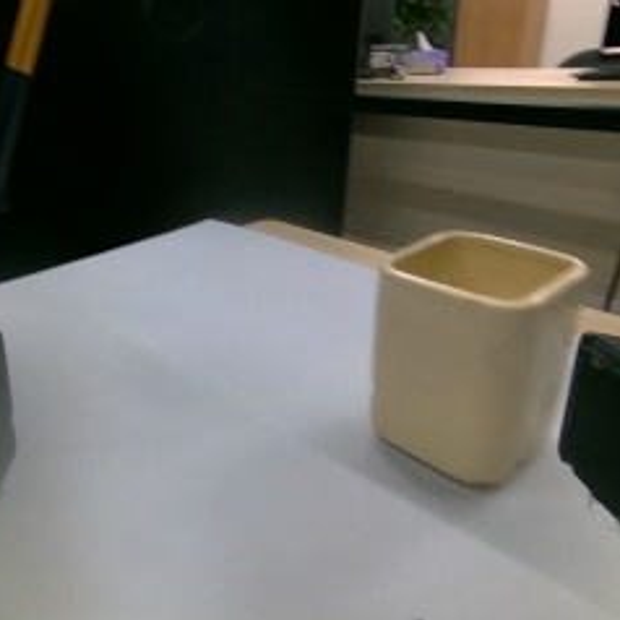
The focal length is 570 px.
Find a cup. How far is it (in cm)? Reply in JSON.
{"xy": [493, 373], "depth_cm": 25.9}
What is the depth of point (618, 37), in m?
1.449
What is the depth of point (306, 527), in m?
0.281
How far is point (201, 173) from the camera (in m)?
1.220
